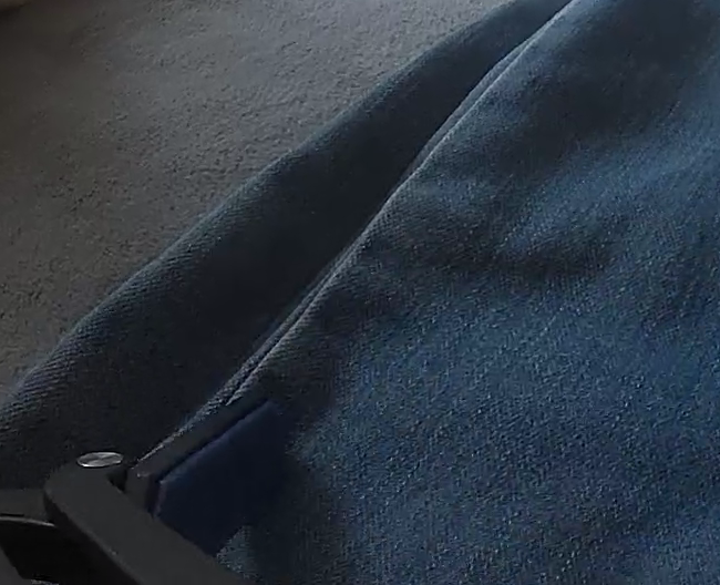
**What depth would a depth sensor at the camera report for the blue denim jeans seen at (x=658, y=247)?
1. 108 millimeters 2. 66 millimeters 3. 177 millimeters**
3

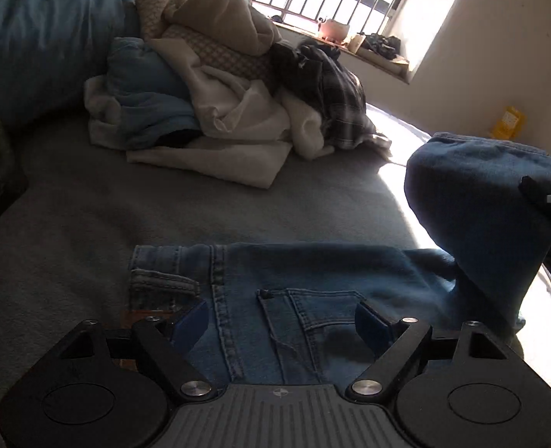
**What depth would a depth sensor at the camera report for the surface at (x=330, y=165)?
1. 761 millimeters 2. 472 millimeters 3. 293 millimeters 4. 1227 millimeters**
2

